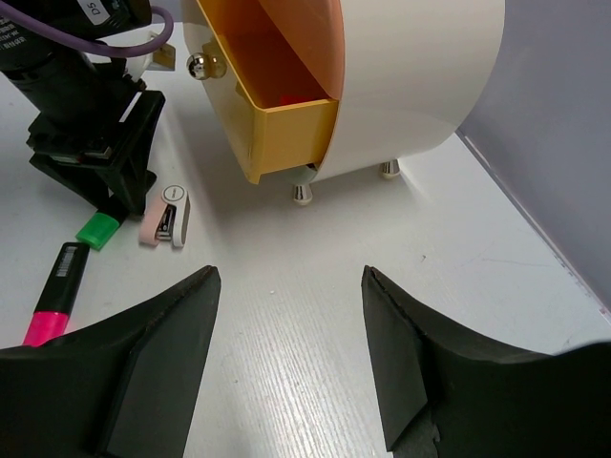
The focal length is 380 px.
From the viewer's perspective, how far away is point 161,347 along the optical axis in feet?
0.30

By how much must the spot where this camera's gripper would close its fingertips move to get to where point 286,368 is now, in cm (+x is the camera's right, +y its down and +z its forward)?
(-1.1, 10.5, 18.8)

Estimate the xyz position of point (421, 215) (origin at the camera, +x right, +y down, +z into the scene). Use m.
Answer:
(0.143, -0.024, 0.461)

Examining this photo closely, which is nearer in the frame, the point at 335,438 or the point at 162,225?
the point at 335,438

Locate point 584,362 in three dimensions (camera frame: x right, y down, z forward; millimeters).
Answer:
(29, 13, 38)

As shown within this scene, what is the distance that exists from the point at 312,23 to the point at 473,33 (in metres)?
0.14

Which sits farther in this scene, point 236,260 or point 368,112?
point 236,260

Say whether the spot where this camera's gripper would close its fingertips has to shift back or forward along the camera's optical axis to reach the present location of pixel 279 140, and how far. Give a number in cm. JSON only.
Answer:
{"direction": "forward", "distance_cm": 13.9}

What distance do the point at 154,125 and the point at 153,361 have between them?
32.3cm

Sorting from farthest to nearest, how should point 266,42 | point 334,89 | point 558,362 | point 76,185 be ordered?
point 266,42 → point 76,185 → point 334,89 → point 558,362

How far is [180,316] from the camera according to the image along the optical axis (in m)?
0.11

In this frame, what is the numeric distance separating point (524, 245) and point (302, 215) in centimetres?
28.0

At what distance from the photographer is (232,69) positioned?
27.8 cm

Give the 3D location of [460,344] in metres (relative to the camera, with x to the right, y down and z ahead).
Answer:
(0.032, 0.023, 0.076)

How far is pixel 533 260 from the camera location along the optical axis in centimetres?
45.0

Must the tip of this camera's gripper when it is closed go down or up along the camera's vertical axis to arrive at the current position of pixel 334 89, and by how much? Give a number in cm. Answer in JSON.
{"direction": "up", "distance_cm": 12.3}

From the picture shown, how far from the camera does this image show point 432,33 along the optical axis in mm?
289

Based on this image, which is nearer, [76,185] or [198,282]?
[198,282]

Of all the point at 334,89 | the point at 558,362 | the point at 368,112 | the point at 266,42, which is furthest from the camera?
the point at 266,42

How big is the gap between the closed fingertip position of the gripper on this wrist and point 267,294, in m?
0.23

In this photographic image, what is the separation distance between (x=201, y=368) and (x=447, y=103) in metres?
0.32

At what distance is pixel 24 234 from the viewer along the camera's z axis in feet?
1.20

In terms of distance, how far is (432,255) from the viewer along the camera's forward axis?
1.415 ft

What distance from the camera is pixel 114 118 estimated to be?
12.50 inches

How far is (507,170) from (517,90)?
110 mm

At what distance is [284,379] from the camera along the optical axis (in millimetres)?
332

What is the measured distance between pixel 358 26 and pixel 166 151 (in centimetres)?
28.7
